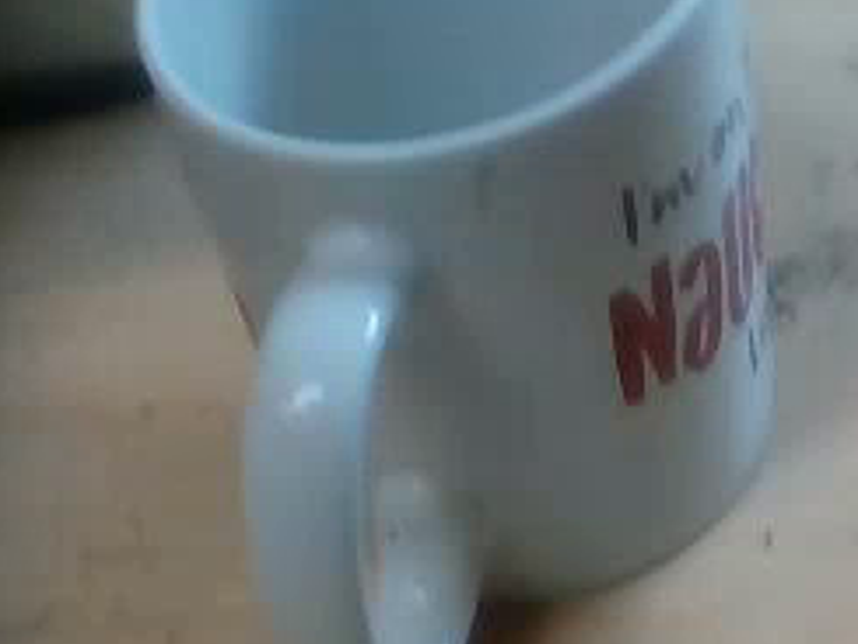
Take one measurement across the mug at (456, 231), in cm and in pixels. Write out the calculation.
Physical span ≈ 7.5 cm
Edges: (230, 282), (757, 165)
Span in the image = √((757 - 230)² + (282 - 165)²) = 540 px
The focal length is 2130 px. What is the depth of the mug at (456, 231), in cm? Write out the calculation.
Depth = focal length × physical span / span in the image = 2130 × 7.5 / 540 = 29.6 cm
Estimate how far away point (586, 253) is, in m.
0.282
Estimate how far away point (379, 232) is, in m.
0.276
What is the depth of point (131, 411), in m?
0.386
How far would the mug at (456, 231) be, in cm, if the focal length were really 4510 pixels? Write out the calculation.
Depth = focal length × physical span / span in the image = 4510 × 7.5 / 540 = 62.6 cm
